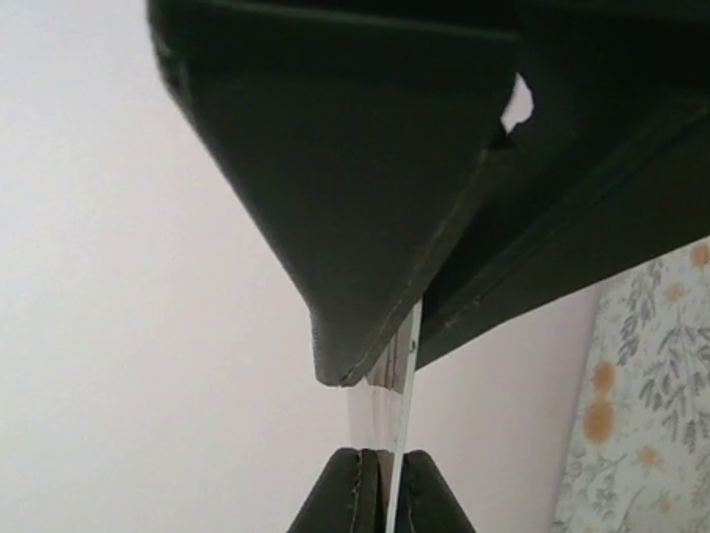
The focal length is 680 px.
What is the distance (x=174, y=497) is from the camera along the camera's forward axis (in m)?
0.521

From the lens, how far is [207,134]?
1.58 inches

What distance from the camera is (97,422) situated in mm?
502

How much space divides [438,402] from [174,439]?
225 mm

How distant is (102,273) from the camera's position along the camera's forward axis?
502 mm

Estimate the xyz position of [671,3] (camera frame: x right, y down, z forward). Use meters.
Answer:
(0.017, -0.014, 0.035)

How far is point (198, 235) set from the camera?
0.526 meters

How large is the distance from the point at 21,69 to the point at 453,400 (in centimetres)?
43.5

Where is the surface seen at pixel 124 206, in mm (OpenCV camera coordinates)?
(-171, -45, 507)

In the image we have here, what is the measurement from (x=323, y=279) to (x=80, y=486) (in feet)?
1.654

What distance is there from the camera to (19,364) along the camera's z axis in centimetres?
48.4

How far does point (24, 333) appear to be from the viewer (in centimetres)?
48.5

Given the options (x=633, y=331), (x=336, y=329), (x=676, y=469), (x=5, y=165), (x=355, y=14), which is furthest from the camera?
(x=633, y=331)

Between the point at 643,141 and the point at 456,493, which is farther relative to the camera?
the point at 456,493

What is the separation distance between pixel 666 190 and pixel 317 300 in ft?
0.107

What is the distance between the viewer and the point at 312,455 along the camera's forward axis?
0.557 meters

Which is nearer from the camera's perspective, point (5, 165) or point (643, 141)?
point (643, 141)

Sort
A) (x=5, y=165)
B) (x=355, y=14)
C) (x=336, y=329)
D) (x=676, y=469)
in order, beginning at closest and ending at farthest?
(x=355, y=14), (x=336, y=329), (x=5, y=165), (x=676, y=469)

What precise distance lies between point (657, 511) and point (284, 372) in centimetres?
31.1

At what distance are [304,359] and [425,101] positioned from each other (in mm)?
526

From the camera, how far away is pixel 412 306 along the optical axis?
7.1cm

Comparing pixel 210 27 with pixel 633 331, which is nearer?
pixel 210 27

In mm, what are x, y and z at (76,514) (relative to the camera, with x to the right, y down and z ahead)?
(-200, 178, 498)
